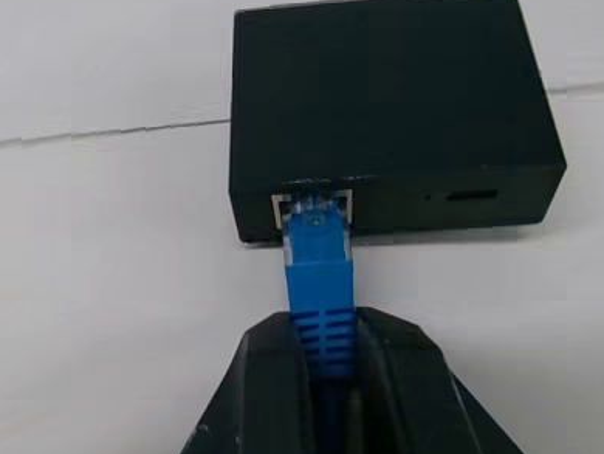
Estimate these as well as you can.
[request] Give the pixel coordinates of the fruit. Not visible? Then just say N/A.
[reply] N/A
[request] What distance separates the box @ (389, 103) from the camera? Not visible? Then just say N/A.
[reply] 4.2 inches
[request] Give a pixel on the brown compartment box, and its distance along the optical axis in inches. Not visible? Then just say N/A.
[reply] N/A
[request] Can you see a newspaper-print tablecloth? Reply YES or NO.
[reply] NO
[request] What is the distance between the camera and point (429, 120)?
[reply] 4.1 inches
